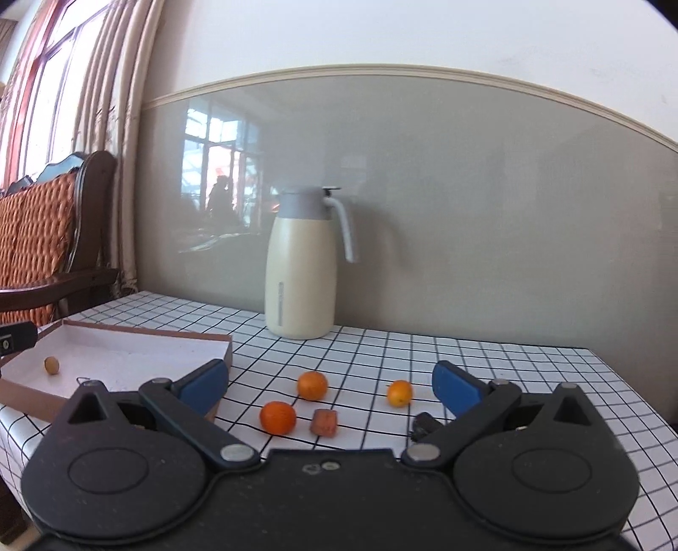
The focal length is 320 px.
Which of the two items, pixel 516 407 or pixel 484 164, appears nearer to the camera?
pixel 516 407

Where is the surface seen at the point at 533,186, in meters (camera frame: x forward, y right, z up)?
(0.538, 0.417, 0.214)

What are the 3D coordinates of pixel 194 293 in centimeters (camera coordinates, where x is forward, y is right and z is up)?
(77.8, -36.4, -1.2)

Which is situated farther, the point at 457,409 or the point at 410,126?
the point at 410,126

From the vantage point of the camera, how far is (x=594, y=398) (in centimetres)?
35.6

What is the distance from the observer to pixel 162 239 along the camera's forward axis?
776 millimetres

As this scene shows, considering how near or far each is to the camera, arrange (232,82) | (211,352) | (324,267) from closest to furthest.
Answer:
(211,352), (324,267), (232,82)

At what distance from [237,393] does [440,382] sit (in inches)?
12.85

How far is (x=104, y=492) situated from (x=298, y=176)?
679mm

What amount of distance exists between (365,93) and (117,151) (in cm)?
69.6

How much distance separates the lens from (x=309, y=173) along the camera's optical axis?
2.124ft

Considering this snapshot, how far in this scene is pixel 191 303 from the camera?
0.72 m

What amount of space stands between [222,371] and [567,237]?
0.70 metres

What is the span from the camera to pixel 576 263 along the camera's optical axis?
54.2 centimetres

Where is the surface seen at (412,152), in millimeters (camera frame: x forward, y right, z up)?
(589, 161, 278)

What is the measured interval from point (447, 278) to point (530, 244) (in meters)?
0.20

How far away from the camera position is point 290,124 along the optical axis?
0.63 metres

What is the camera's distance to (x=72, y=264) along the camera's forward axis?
0.62 m

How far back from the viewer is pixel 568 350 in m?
0.54

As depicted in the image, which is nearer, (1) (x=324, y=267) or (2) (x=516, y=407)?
(2) (x=516, y=407)

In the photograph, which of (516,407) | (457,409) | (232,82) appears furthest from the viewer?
(232,82)

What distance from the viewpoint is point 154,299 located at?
0.72 metres

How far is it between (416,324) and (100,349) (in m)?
0.61
